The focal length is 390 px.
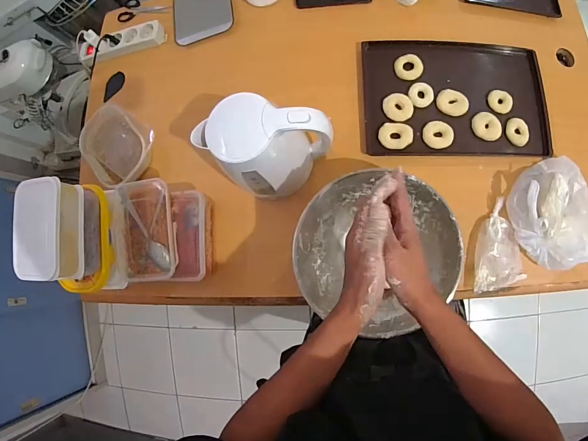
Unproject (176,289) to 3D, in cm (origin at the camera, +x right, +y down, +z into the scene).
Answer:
(-23.3, 13.4, 73.3)

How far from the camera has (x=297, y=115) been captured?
0.513m

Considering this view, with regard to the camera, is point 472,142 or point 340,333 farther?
point 472,142

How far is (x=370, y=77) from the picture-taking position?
69.8cm

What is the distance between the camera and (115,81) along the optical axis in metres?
0.803

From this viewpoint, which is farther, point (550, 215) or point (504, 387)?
point (550, 215)

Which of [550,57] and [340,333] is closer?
[340,333]

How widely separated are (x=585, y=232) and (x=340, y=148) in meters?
0.495

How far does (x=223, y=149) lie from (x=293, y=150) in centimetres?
15.1

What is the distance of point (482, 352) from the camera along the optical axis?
373mm

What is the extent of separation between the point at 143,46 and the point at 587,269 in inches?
41.93

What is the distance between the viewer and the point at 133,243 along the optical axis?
2.148 feet

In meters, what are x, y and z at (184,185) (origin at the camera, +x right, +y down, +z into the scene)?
(-0.220, -0.071, 0.756)

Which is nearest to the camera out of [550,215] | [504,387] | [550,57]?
[504,387]

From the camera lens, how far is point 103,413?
1503 millimetres

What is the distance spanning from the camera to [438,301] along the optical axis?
0.403 metres

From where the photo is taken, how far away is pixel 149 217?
2.151 feet

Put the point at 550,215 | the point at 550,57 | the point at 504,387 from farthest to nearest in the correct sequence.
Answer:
the point at 550,57 → the point at 550,215 → the point at 504,387

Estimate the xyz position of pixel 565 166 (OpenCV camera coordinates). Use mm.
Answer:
(508, -110, 595)

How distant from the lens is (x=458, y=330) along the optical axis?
0.387 m

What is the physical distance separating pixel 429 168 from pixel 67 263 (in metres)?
0.636

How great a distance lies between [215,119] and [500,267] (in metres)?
0.531

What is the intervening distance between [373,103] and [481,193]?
262 millimetres
